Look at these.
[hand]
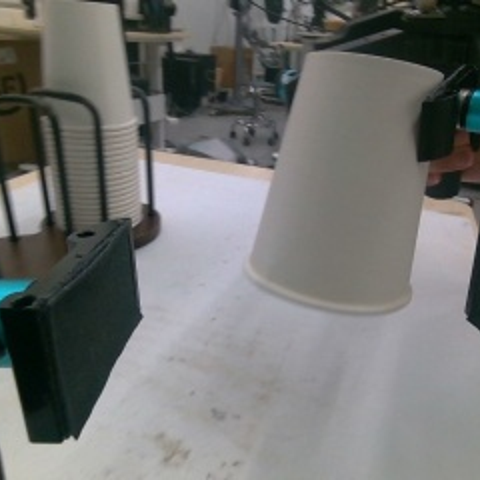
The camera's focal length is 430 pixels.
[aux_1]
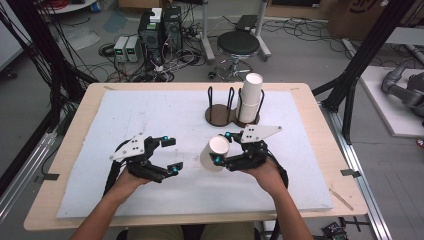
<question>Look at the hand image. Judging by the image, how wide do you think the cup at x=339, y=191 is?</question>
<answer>Roughly 5.9 centimeters.</answer>
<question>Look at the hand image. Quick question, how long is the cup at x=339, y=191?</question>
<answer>I make the cup at x=339, y=191 about 9.2 centimeters.</answer>
